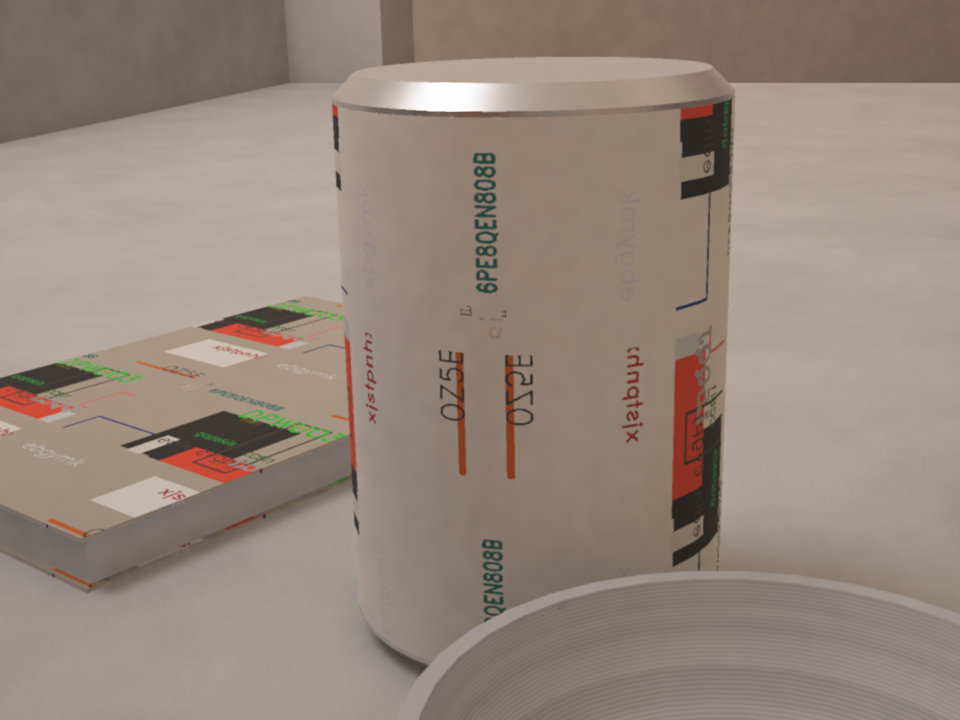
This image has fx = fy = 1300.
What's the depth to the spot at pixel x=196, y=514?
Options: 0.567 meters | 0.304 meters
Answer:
0.304 meters
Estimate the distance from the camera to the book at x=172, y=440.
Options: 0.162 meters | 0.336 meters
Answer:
0.336 meters
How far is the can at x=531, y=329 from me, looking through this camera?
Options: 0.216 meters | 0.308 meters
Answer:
0.216 meters
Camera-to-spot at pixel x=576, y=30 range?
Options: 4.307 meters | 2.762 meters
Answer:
2.762 meters
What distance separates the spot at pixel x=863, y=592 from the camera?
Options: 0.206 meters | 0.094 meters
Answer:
0.206 meters
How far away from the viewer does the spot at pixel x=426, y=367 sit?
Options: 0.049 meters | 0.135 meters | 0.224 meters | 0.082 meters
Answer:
0.224 meters
